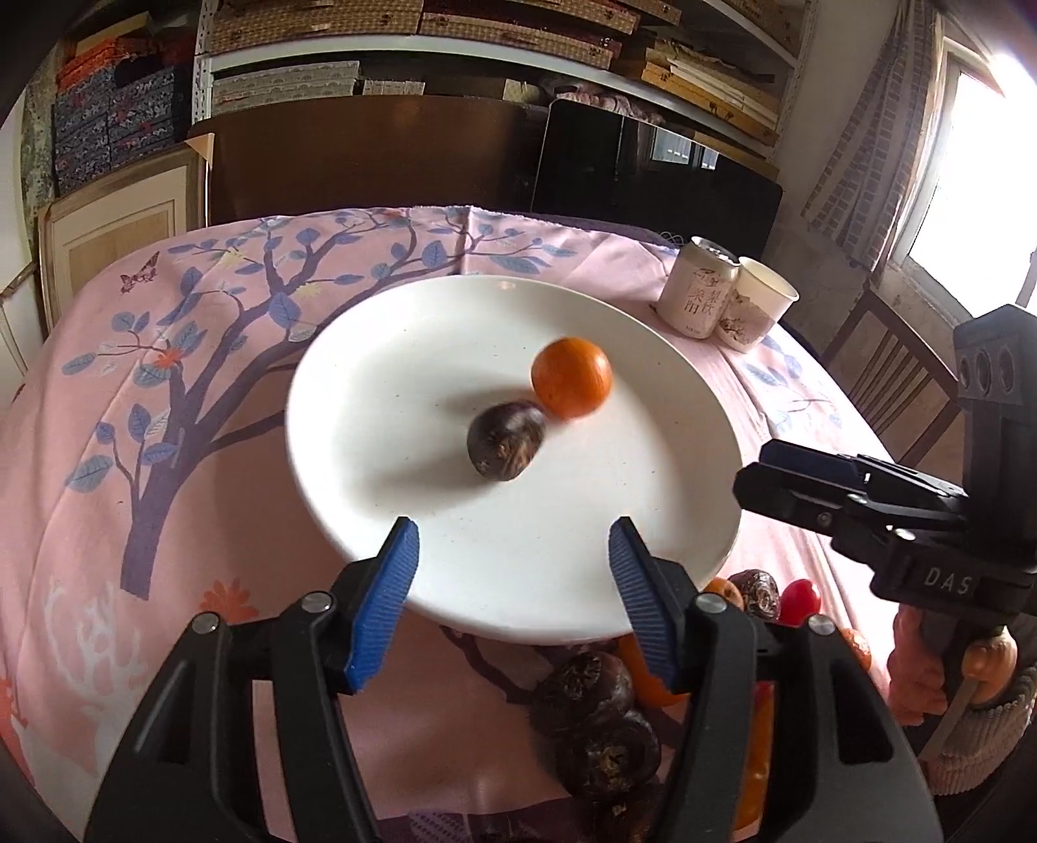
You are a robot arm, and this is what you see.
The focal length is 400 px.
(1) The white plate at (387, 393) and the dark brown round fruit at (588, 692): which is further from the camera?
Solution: I'd go with the white plate.
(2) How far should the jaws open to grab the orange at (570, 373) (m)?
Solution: I'd put it at 0.045 metres.
